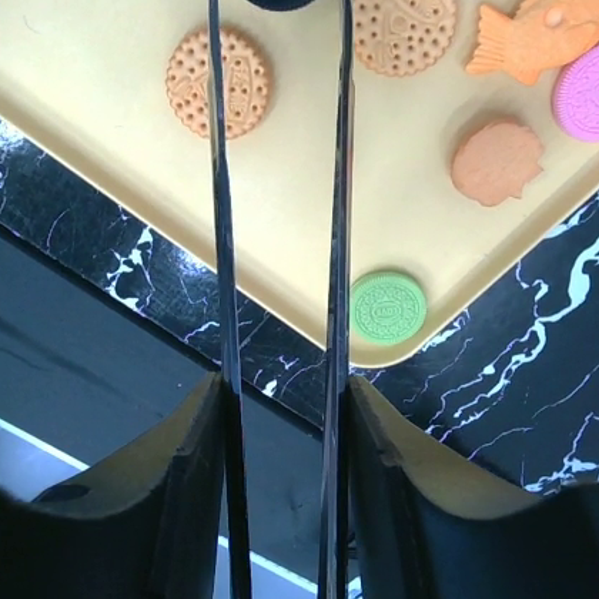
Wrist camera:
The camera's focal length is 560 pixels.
Were the yellow fish exchanged with an item placed at the very middle of the picture, in which direction, left or right, would the yellow fish be carried?
left
Which side edge of the image, right or left, would the tan cookie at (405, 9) reach first if pushed sideways along the shortest route out?
right
The yellow fish would fall on which page of a book spread, right or left, if the image is printed as-is?
right
If arms enter from the left and right edges of the photo and the nearer arm always does the grasp, should the left arm take the tan cookie?
no
